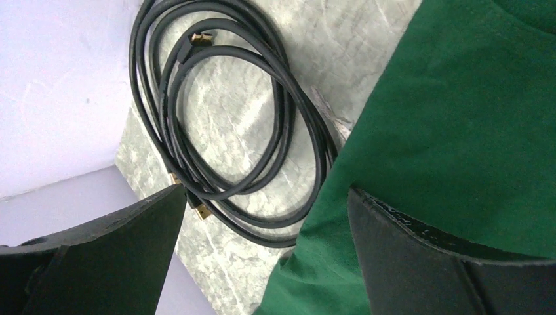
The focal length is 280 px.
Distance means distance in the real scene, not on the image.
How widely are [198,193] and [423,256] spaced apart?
174mm

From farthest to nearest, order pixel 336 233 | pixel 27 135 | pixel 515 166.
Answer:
pixel 27 135 > pixel 336 233 > pixel 515 166

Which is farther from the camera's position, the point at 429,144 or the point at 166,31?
the point at 166,31

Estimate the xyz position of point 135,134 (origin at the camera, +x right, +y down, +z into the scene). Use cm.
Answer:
(-14.3, -2.5, 28.4)

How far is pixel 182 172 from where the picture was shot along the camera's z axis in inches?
9.05

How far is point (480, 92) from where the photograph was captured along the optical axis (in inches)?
3.77

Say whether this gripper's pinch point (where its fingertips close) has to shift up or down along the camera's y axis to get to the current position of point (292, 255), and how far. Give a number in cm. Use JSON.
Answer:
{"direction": "down", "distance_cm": 4.5}

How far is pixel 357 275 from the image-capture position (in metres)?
0.155

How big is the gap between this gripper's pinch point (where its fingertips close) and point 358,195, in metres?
0.048

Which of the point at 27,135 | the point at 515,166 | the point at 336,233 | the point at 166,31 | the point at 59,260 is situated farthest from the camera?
the point at 27,135

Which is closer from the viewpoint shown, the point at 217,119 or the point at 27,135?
the point at 217,119

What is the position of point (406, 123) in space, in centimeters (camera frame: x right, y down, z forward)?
(5.2, -1.4, 11.3)

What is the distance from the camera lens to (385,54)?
4.51 inches

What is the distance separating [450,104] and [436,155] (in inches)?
0.82

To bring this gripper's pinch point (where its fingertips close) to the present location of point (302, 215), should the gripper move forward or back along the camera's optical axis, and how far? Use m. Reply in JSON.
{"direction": "forward", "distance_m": 0.019}

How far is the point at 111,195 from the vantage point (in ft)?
1.176

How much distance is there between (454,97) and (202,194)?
6.83 inches

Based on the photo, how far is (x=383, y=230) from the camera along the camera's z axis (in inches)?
3.91

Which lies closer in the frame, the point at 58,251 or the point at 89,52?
the point at 58,251

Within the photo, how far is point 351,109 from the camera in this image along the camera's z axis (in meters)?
0.133

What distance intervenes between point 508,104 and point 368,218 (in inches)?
2.45

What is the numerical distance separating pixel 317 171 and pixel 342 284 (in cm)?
7.4

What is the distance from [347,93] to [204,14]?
101mm

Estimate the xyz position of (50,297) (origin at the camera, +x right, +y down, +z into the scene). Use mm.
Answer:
(-50, 31, 62)

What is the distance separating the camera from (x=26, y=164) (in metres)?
0.269

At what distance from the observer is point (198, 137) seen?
0.708 feet

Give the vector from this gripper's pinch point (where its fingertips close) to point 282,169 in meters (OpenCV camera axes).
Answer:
(0.010, -0.011, 0.027)
